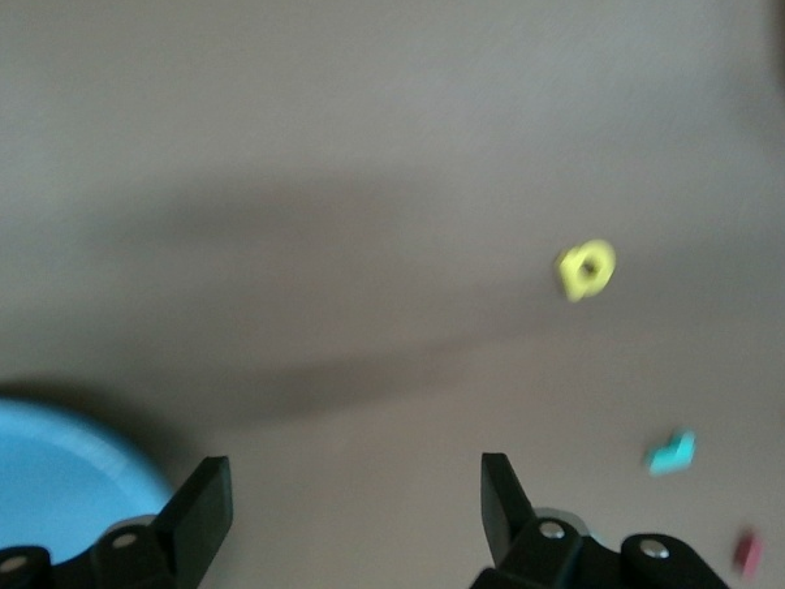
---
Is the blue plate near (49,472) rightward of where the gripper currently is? no
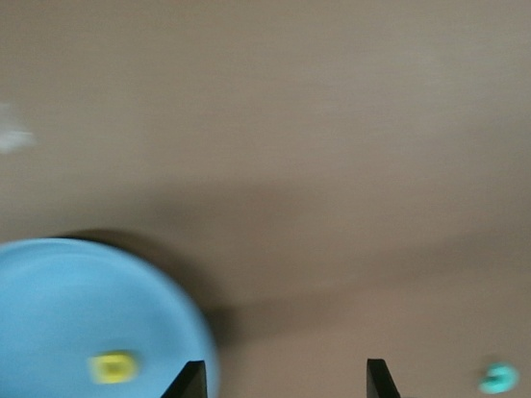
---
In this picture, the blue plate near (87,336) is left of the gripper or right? left
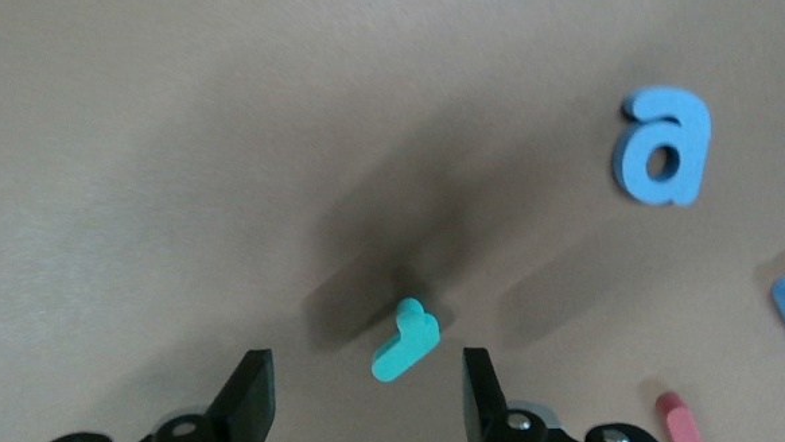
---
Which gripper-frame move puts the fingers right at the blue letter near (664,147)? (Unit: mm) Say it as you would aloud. eighty-nine millimetres to the right, then seventy-two millimetres up, then two millimetres back
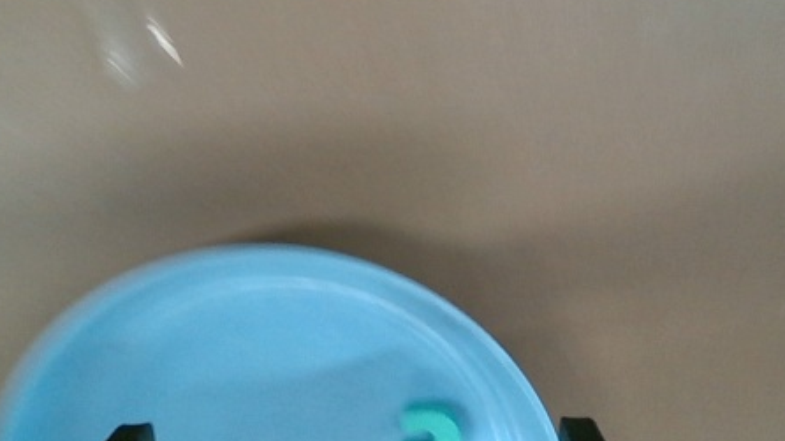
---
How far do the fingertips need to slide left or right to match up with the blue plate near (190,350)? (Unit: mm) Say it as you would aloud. sixty-five millimetres to the left
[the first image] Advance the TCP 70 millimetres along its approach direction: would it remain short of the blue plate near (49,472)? yes
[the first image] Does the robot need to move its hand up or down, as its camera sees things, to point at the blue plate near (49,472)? down
